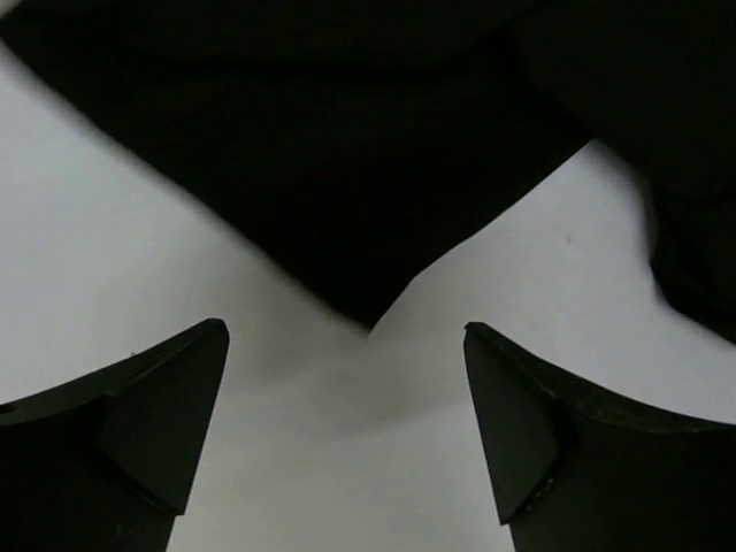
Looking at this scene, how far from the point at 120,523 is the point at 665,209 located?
0.23 m

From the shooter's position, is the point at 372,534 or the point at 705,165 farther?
the point at 372,534

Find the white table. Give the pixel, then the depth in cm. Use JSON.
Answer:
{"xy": [552, 300], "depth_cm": 21.4}

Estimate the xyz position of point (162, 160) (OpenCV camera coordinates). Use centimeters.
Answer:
(-8.2, -5.0, 18.6)

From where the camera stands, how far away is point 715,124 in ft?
0.60

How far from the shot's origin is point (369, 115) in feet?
0.60

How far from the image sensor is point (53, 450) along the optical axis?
6.9 cm

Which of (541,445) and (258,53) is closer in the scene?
(541,445)

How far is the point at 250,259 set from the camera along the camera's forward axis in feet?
0.67

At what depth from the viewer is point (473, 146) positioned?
189 mm

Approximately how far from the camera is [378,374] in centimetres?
22.6

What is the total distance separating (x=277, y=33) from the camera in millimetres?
168

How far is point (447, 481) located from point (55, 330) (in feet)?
0.71

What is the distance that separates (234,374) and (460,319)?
0.11 meters

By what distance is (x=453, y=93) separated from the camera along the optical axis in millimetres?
182

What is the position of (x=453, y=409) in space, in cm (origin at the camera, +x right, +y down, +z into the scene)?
(4.9, 6.7, 23.5)

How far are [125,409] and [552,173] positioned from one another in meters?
0.18

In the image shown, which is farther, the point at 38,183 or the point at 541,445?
the point at 38,183
